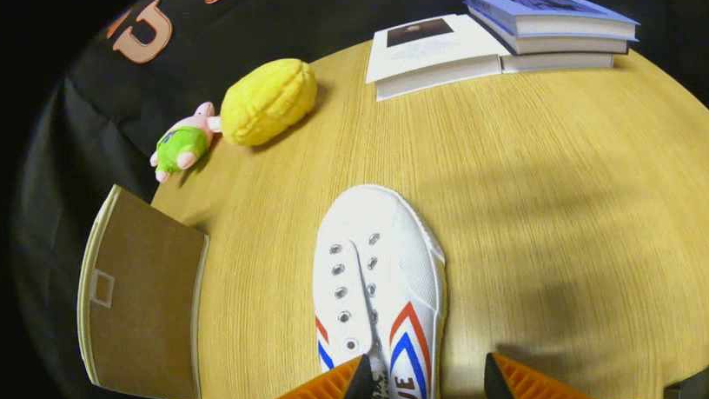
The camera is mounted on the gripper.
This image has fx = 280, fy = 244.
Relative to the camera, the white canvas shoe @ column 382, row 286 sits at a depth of 6.8 inches.
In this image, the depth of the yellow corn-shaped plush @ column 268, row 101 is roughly 14.5 inches.
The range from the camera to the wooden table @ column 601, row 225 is 6.0 inches.
